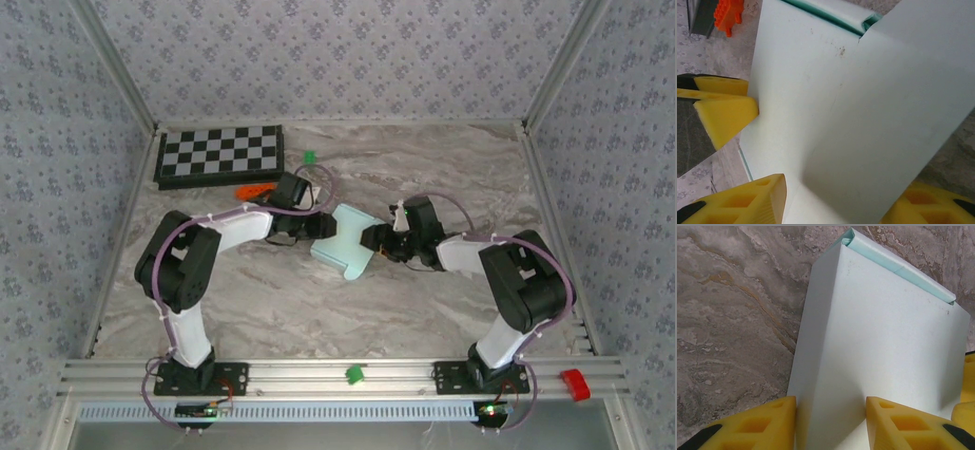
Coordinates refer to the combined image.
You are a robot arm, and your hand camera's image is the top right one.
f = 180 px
- the box at [872, 102] distance from fingertips: 5.1 centimetres.
